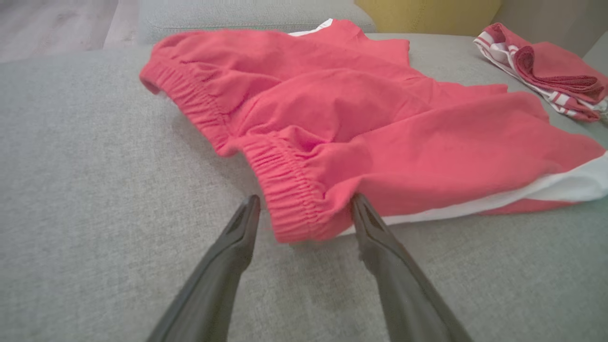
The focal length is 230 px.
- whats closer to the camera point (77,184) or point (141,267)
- point (141,267)
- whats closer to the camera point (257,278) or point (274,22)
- point (257,278)
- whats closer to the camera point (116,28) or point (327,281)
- point (327,281)
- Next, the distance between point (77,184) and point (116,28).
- roughly 1586 mm
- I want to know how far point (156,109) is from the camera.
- roughly 178 mm
